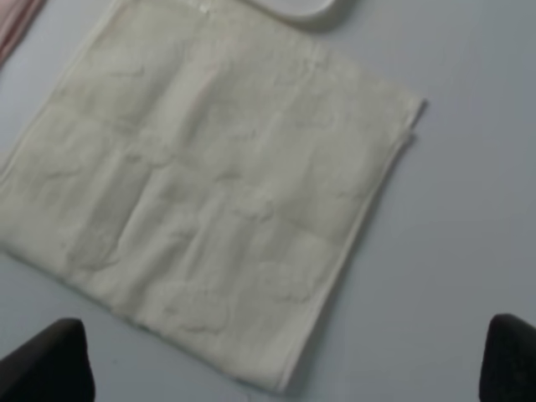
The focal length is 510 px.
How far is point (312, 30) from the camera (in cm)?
41.2
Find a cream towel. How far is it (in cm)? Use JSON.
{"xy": [210, 202], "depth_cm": 38.3}
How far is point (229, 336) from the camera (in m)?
0.36
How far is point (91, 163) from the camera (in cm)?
38.2
